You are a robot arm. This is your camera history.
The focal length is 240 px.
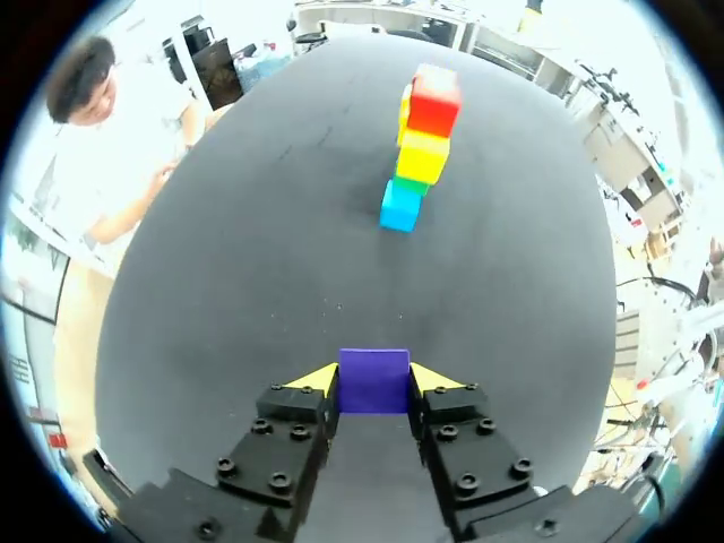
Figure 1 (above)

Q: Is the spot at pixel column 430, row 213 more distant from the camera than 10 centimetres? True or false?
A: True.
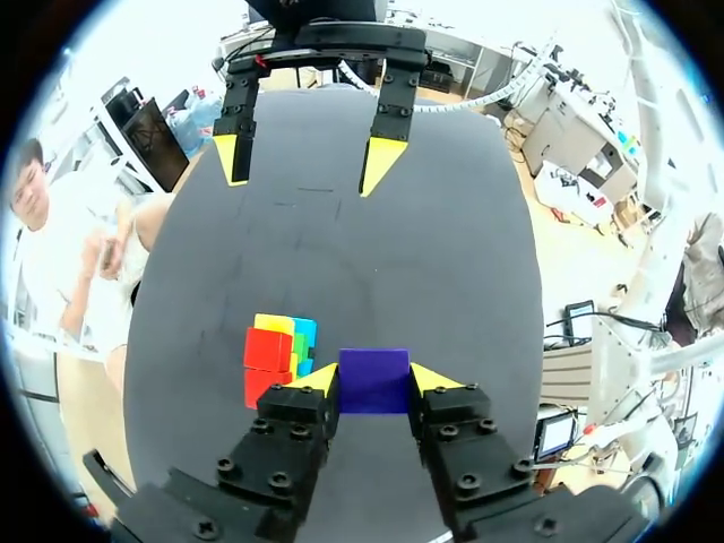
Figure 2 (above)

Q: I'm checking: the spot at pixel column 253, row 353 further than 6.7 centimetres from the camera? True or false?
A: True.
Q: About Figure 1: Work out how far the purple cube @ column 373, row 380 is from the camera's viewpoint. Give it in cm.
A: 9.4
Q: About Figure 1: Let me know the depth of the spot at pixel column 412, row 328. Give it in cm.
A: 18.8
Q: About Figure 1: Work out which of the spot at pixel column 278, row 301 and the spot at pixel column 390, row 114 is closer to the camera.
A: spot at pixel column 278, row 301
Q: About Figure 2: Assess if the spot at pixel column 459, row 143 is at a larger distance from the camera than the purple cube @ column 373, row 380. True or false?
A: True.
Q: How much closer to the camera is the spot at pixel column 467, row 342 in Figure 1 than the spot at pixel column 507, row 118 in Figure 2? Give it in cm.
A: 165.2
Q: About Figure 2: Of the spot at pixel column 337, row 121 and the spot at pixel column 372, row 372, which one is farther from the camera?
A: spot at pixel column 337, row 121
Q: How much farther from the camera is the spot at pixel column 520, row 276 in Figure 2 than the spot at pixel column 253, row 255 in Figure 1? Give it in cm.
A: 12.8
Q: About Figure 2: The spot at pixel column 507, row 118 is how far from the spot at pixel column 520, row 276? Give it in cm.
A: 257.9
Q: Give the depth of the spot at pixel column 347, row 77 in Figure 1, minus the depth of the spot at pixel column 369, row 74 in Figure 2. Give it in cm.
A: -124.4
